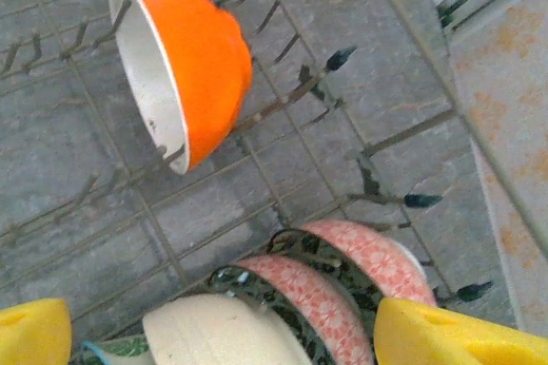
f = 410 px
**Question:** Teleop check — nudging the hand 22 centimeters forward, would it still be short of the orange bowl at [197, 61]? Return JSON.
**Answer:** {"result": false}

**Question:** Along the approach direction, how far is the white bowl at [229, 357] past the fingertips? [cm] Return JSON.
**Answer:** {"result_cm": 5.8}

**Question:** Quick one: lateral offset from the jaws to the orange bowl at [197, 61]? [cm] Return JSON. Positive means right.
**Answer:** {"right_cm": -1.2}

